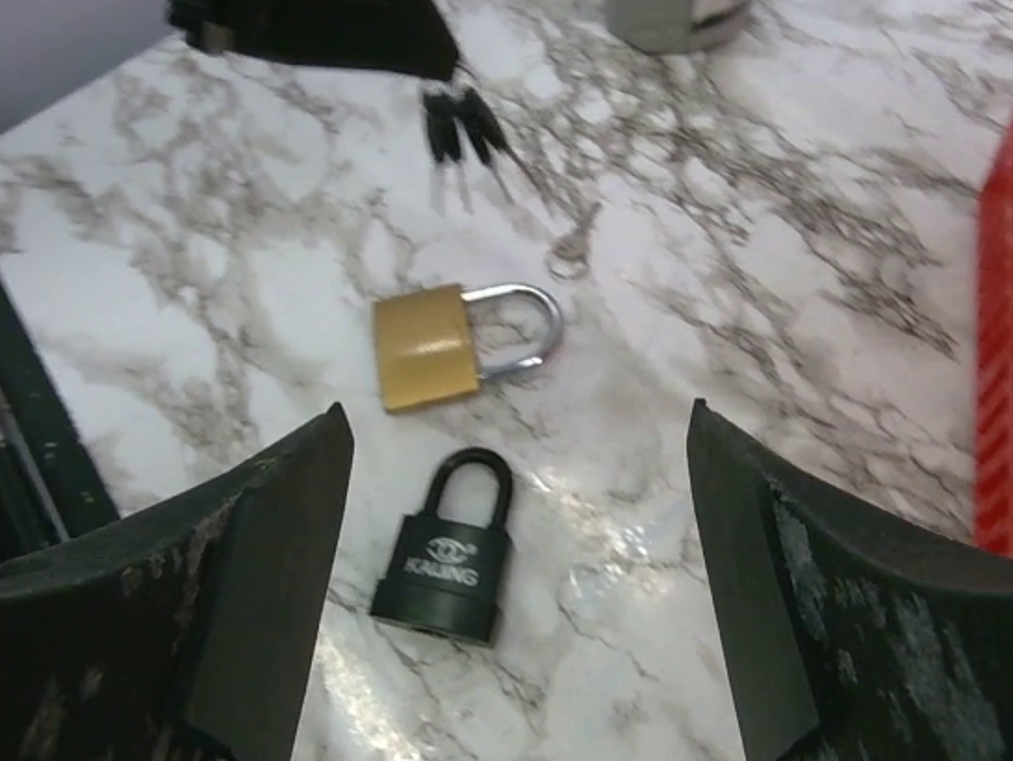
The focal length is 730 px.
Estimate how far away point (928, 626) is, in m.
0.06
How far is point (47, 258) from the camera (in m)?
0.46
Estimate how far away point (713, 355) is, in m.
0.38
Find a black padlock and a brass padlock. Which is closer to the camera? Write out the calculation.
Black padlock: at (440, 583), depth ≈ 31.6 cm
Brass padlock: at (427, 364), depth ≈ 37.8 cm
Depths: 31.6 < 37.8
Answer: black padlock
